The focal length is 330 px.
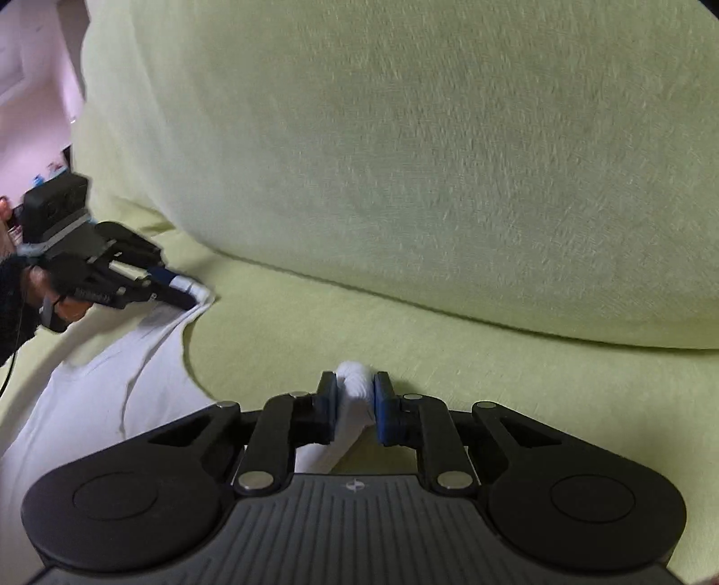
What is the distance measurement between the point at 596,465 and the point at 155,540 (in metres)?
0.08

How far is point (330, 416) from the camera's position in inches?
3.92

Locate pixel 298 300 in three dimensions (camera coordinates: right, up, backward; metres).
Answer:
(-0.047, 0.007, -0.246)

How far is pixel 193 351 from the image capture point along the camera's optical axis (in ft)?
0.76

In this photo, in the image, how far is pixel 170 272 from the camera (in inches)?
10.54

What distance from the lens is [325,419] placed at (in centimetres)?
9.6

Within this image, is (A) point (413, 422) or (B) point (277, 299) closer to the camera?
(A) point (413, 422)

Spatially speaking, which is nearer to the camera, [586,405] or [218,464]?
[218,464]

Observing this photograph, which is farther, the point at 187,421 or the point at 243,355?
the point at 243,355

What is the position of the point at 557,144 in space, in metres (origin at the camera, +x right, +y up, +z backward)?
(0.077, 0.065, -0.105)

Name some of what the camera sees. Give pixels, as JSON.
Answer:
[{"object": "sofa", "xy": [450, 158]}]

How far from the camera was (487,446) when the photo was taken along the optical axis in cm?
7.3

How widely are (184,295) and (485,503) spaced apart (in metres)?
0.28

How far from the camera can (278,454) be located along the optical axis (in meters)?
0.07

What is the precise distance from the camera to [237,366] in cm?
21.0

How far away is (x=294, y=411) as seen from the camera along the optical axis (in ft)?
0.30

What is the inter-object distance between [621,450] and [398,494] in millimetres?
122

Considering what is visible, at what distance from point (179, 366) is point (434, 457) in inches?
8.16
